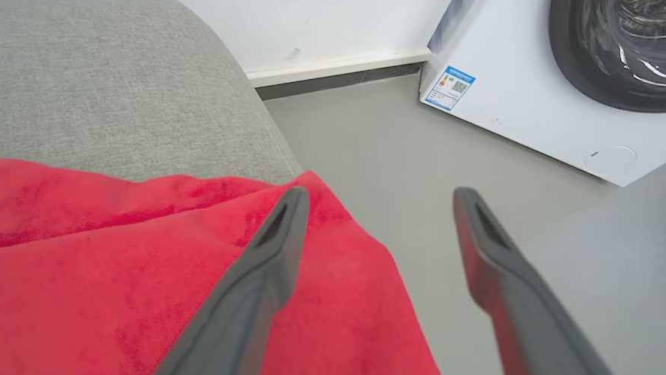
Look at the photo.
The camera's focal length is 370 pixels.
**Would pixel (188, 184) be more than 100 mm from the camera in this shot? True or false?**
true

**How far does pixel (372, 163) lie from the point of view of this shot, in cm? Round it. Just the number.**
72

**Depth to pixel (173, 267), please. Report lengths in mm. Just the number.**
157

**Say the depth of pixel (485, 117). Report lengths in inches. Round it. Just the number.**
32

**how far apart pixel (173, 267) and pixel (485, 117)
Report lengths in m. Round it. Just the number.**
0.80

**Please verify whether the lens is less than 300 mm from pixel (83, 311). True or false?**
true

